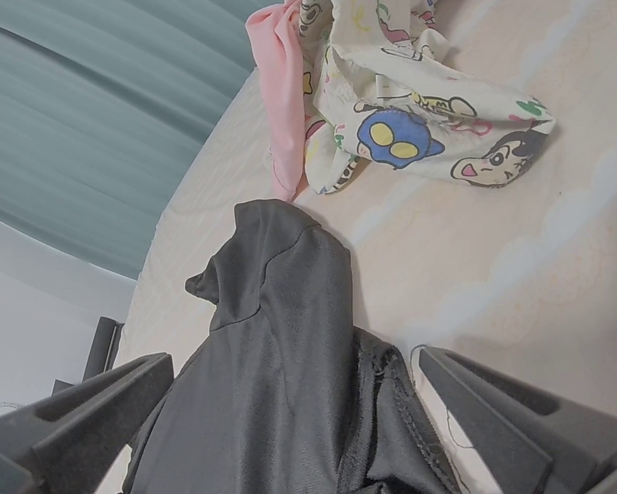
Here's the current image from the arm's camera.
Operator: Which is the closer of the two, the surface at (207, 274) or the surface at (427, 70)?
Robot: the surface at (427, 70)
Operator: Which is closer: the surface at (153, 332), the surface at (528, 111)?
Robot: the surface at (528, 111)
Operator: how far the surface at (207, 274) from the surface at (377, 15)
Measure in millimeters.
Robot: 281 millimetres
Operator: Okay, the surface at (55, 157) versus the surface at (377, 15): which one's closer to the camera?
Robot: the surface at (377, 15)
Operator: What's the range from the camera to the surface at (463, 283) (millimeters)?
Robot: 113 millimetres
Operator: dist the surface at (463, 283) to the surface at (528, 111) (millimeters)?
Robot: 78 millimetres
Operator: How far from the surface at (55, 157) is the surface at (427, 70) (millimeters)?
Robot: 2115 millimetres
